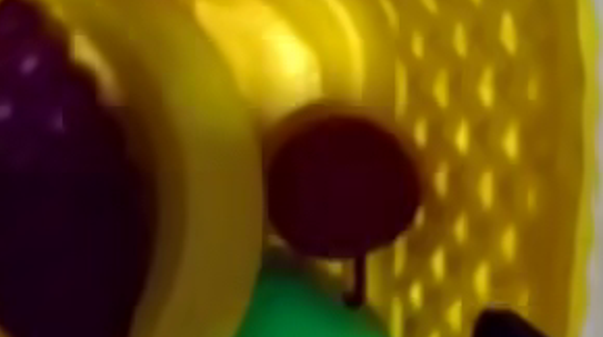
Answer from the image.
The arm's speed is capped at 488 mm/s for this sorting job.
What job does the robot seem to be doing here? It seems to be handling fruit-like items in or around a yellow basket, though the exact step isn't clear.
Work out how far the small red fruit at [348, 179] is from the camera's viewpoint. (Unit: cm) 24.1
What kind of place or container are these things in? They appear to be in a yellow basket or bin with a patterned, perforated-looking side.
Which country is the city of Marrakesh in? Marrakesh is in Morocco.
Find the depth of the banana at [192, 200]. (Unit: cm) 22.5
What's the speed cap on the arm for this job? 488 mm/s
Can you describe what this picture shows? It's a blurry close-up of a round dark-red fruit with a short stem, next to a curved yellow banana-like object, a bumpy dark purple object and something green, all against a yellow textured basket.
